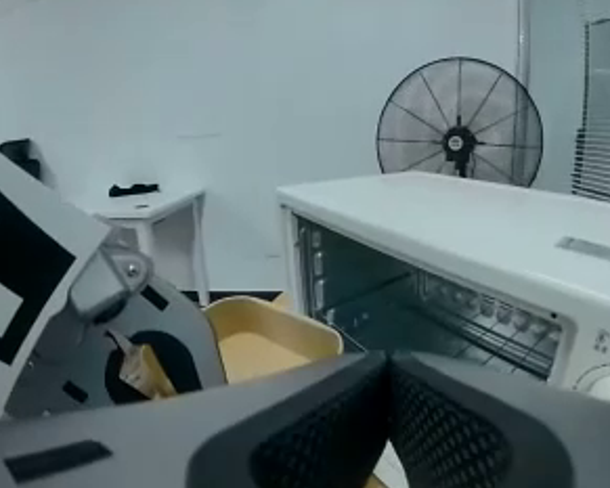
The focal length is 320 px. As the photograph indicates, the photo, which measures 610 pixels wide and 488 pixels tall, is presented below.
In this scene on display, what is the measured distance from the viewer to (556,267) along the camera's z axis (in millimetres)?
142

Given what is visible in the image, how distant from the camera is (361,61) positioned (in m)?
1.582

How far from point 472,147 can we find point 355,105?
2.448 ft

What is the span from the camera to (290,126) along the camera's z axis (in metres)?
1.757

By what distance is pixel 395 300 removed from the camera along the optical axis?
0.533 metres

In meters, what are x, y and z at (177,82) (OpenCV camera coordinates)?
(-0.796, -0.911, 1.753)

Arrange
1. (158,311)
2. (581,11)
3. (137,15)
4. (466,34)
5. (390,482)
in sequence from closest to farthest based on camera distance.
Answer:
1. (158,311)
2. (390,482)
3. (581,11)
4. (466,34)
5. (137,15)

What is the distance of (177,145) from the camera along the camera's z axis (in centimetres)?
187.2

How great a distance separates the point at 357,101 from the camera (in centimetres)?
166.1

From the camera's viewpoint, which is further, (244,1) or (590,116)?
(244,1)

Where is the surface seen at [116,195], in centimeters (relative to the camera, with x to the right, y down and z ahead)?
(-112.6, -25.2, 184.1)

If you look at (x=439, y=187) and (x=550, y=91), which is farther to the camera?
(x=550, y=91)

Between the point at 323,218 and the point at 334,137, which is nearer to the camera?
the point at 323,218

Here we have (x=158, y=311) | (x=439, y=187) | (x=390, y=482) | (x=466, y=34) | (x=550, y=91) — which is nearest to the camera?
(x=158, y=311)

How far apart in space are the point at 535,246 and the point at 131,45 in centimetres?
231.3

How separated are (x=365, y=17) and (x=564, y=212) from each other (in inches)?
69.74

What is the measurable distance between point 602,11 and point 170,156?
2.288 m

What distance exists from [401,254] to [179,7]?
212.7cm

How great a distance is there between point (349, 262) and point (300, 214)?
12.8 cm

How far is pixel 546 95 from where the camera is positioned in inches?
44.38

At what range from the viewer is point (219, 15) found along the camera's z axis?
1596mm

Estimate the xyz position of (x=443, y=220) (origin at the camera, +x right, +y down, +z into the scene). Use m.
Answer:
(0.112, -0.017, 0.242)

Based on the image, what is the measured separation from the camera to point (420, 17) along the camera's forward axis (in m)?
1.442
